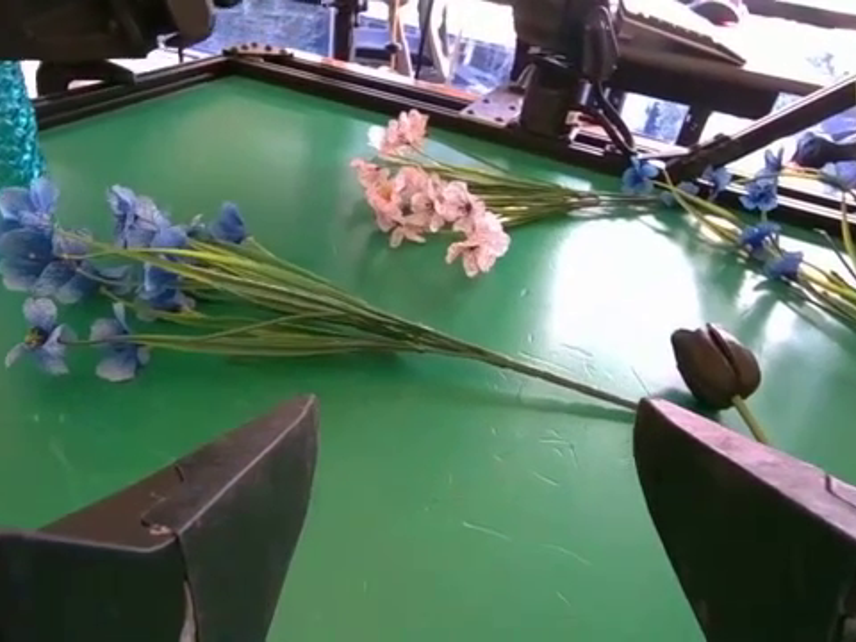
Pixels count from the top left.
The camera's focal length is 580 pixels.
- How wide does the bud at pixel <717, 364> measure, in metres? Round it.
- Just about 0.03 metres.
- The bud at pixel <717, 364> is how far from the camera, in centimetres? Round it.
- The camera is 29 centimetres from the bud at pixel <717, 364>.
